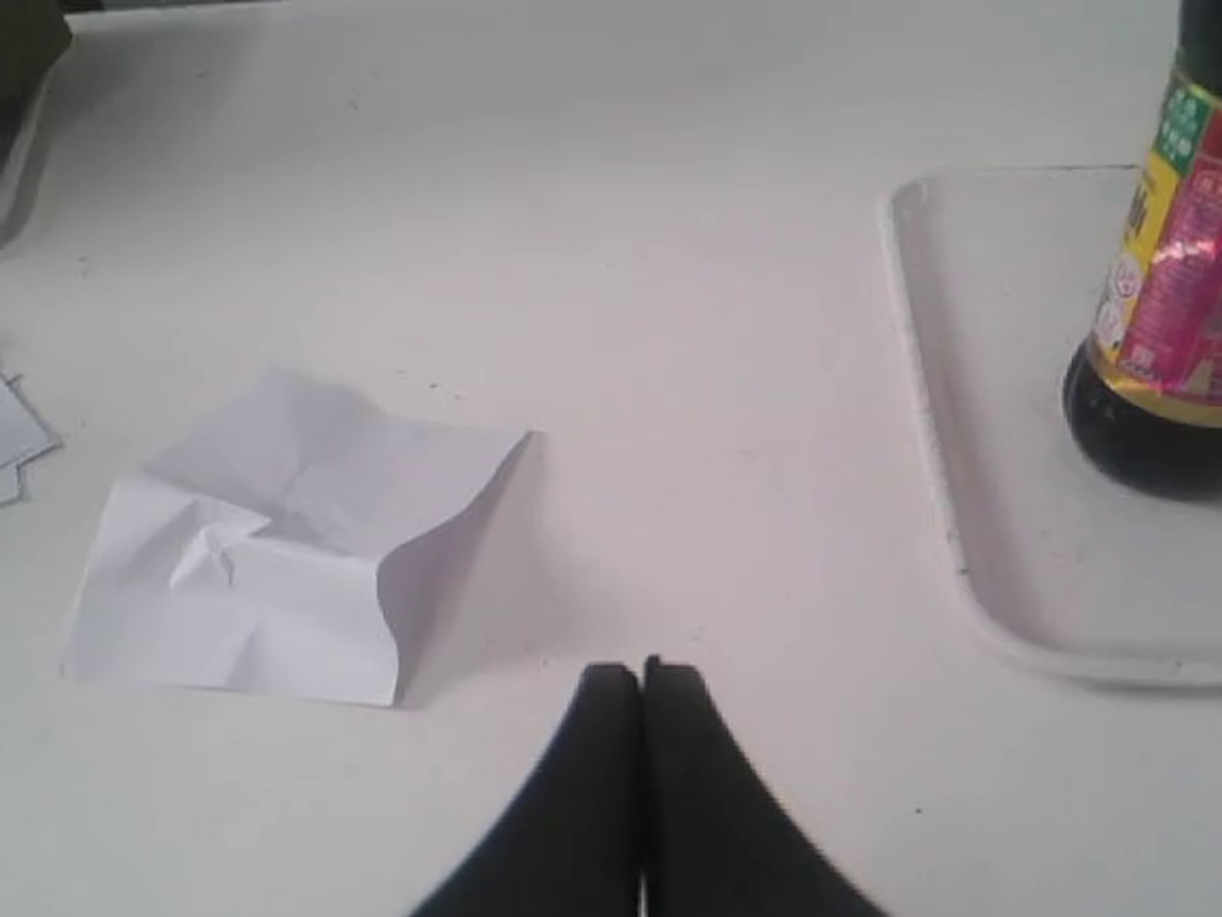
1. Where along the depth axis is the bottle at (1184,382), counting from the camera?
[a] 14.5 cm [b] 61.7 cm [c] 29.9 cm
c
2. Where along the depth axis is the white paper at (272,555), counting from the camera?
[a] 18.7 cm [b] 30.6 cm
b
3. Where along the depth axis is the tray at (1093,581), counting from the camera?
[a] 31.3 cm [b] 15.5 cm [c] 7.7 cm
a
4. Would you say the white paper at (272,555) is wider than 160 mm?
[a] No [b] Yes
a
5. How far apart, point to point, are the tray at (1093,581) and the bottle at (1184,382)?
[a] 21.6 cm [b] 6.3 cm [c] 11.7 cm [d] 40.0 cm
b
